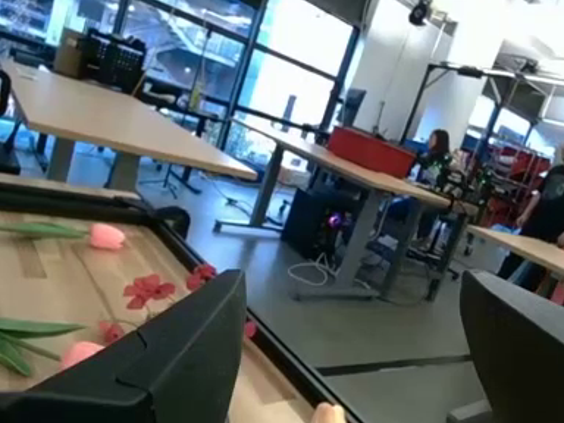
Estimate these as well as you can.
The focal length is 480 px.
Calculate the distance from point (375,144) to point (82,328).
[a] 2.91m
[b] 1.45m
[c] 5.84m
[a]
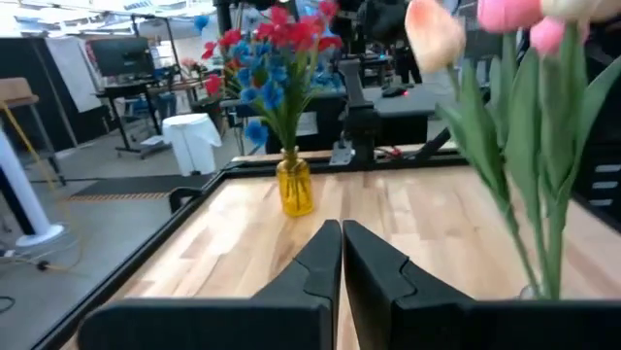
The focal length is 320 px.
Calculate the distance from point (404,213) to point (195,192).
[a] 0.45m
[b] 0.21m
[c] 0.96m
[a]
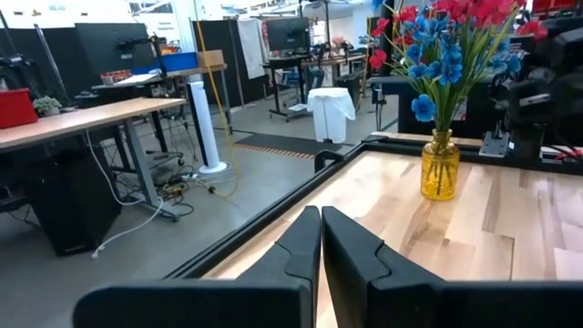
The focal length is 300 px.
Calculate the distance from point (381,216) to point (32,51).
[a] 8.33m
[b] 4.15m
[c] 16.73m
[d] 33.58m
[b]
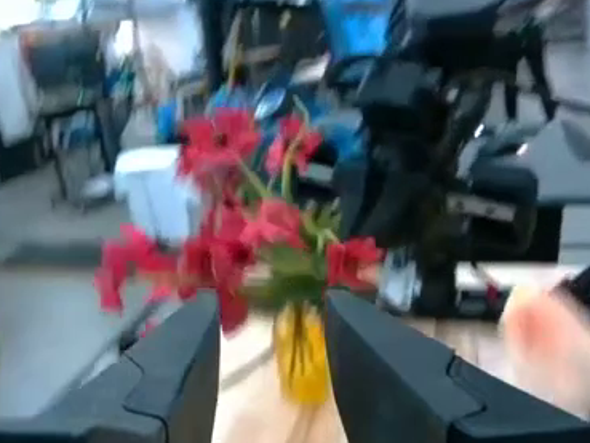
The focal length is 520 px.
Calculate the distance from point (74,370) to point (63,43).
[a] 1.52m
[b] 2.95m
[b]
